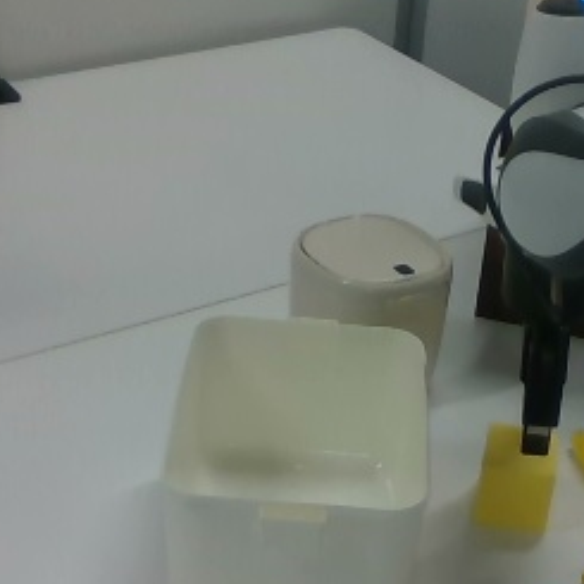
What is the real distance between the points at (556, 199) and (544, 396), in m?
0.23
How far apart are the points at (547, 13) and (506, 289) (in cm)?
21.6
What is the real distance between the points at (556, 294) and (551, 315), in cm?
1.8
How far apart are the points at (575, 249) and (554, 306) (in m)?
0.18
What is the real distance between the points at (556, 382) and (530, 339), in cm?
5.4
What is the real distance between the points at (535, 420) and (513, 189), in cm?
24.0
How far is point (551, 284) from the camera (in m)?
1.04
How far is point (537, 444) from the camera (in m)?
1.10
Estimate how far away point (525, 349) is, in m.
1.09
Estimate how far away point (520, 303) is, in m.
1.06
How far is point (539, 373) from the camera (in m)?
1.05
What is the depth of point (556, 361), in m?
1.04
